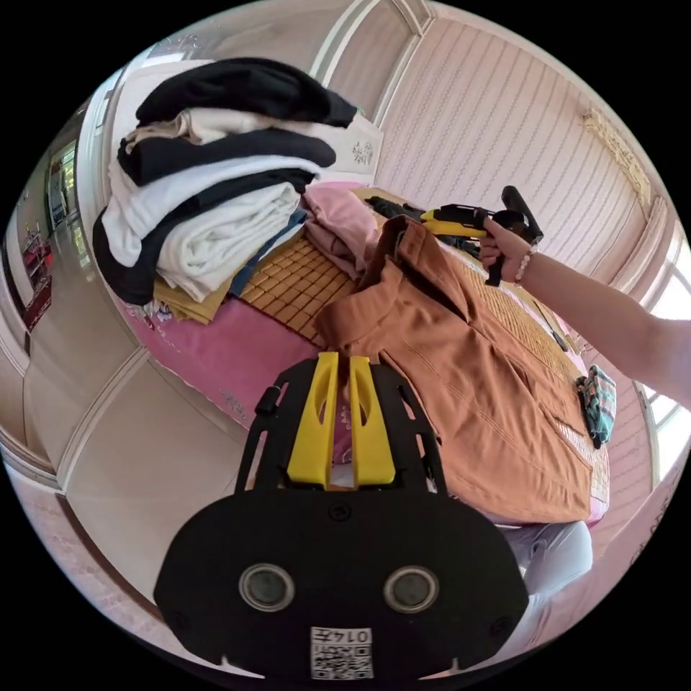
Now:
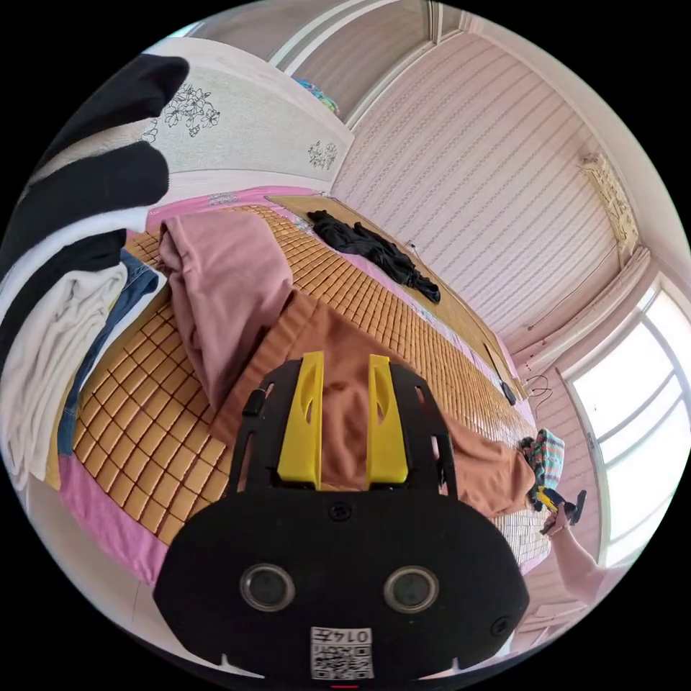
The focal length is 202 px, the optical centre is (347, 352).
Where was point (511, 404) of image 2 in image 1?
[563, 350]
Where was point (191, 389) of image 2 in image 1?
[335, 273]
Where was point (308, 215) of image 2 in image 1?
[366, 201]
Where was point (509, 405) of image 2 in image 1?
[562, 351]
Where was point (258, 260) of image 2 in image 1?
[359, 214]
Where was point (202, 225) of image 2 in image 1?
[321, 194]
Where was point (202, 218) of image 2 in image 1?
[319, 190]
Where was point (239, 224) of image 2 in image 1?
[342, 195]
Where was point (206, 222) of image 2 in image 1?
[322, 192]
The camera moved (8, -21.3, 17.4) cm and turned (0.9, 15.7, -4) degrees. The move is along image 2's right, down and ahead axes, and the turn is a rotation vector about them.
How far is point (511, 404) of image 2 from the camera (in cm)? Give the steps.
In image 1: (563, 350)
Lens distortion: too large to triangulate
Depth ≈ 90.9 cm
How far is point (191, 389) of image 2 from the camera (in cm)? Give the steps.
In image 1: (335, 273)
Lens distortion: too large to triangulate
Depth ≈ 21.6 cm
